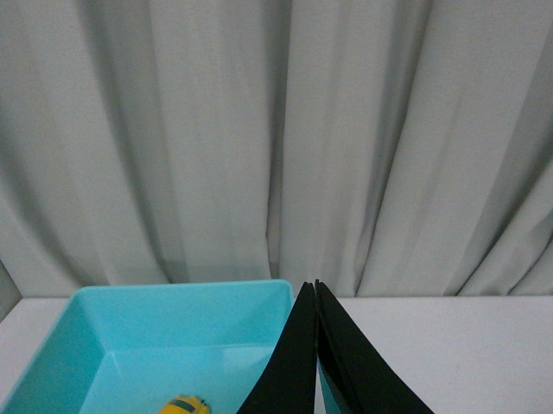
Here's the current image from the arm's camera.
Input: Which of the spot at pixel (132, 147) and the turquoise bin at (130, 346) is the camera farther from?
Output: turquoise bin at (130, 346)
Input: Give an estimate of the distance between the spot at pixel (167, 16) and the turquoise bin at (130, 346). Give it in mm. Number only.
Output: 374
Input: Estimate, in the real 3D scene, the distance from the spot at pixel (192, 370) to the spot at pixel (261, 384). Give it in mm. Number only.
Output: 393
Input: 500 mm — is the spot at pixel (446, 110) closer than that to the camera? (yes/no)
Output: yes
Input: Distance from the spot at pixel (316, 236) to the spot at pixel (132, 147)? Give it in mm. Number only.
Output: 239
